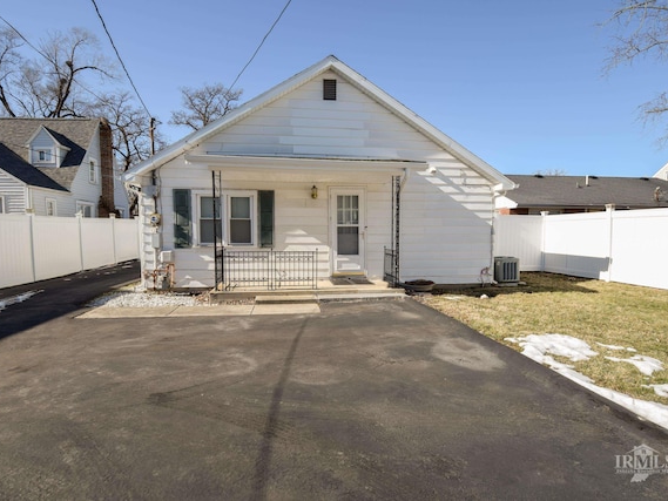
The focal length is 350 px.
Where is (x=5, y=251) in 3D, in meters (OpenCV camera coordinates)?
(-9.42, 0.03, 9.74)

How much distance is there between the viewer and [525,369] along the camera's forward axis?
4430 mm

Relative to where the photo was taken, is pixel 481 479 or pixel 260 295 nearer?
pixel 481 479

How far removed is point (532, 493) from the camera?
2.33m

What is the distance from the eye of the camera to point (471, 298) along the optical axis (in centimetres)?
899

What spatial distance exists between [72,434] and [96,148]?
2442 centimetres

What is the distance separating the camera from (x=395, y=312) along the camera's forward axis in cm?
727

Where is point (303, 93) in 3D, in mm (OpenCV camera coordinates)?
(-827, -4186, 9355)

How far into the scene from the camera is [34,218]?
1083 centimetres

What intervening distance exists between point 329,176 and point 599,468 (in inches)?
287

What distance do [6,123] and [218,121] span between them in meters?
20.1

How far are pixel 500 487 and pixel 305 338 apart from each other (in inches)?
139

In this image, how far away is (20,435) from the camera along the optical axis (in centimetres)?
283

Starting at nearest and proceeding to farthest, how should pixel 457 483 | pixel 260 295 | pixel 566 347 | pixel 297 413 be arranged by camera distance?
1. pixel 457 483
2. pixel 297 413
3. pixel 566 347
4. pixel 260 295

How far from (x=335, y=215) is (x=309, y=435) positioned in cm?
714

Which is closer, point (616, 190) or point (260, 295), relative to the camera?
point (260, 295)

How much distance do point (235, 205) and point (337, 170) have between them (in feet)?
9.56

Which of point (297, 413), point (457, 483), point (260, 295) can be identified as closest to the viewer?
point (457, 483)

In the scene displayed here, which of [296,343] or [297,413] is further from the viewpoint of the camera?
[296,343]

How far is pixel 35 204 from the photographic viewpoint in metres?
16.6

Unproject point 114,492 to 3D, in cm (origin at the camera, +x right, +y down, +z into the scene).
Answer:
(-142, 156, 223)

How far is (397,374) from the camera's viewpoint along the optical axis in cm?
424

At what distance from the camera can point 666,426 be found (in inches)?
123
